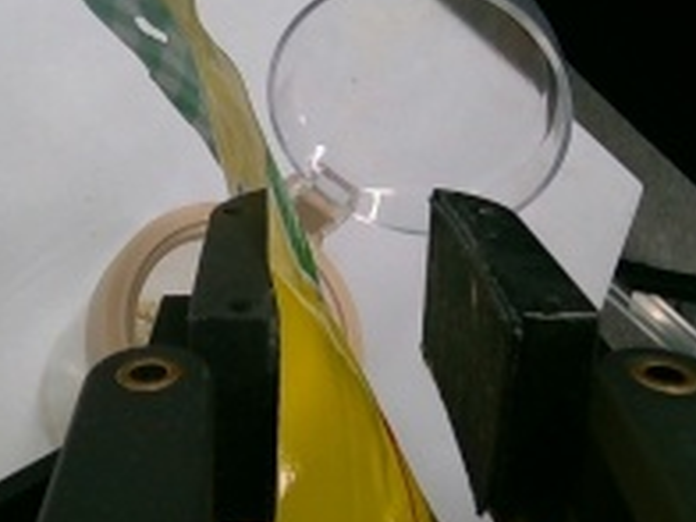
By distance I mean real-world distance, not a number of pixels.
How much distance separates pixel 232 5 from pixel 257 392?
0.331 meters

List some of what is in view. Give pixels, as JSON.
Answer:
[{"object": "yellow snack bag", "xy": [335, 513]}, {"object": "clear lid", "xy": [417, 87]}]

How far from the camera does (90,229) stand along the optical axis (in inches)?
11.72

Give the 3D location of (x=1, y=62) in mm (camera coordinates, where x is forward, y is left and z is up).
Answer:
(303, 143, 82)

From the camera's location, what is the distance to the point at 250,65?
14.53 inches

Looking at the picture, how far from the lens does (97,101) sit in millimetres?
319

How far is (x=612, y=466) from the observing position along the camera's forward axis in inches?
2.93

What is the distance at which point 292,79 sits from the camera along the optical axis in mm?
205

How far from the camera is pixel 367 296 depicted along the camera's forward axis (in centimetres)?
35.5

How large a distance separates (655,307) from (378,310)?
126.4 cm

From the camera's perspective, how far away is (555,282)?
0.287 feet

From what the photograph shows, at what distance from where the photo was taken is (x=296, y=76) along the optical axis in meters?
0.205

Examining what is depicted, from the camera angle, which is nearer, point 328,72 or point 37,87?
point 328,72

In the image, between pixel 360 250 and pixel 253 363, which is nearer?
pixel 253 363

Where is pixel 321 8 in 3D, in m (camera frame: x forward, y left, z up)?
(0.188, 0.007, 0.062)

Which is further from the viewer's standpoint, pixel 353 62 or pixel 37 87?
pixel 37 87

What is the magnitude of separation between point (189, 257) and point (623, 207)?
0.324 m

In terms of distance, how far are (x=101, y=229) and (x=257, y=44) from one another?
132mm
